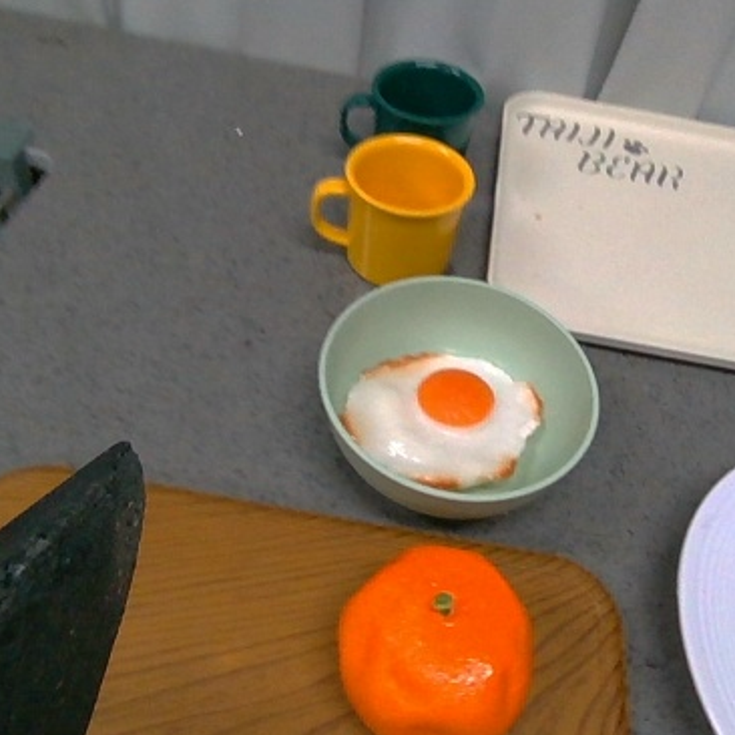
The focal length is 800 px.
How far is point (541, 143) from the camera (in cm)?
63.0
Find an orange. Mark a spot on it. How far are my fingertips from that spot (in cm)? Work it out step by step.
Where the fingertips would meet: at (477, 474), depth ≈ 10.2 cm
Orange: at (436, 649), depth ≈ 27.9 cm
Ahead = object depth - fingertip depth = 27.9 - 10.2 = 17.7 cm
Right of the fingertips ≈ 0.4 cm
Down from the fingertips ≈ 9.4 cm
Total distance = √(ahead² + right² + down²) = √(17.7² + 0.4² + 9.4²) = 20.0 cm
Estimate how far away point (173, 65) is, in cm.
66.3
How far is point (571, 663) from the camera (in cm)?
33.8
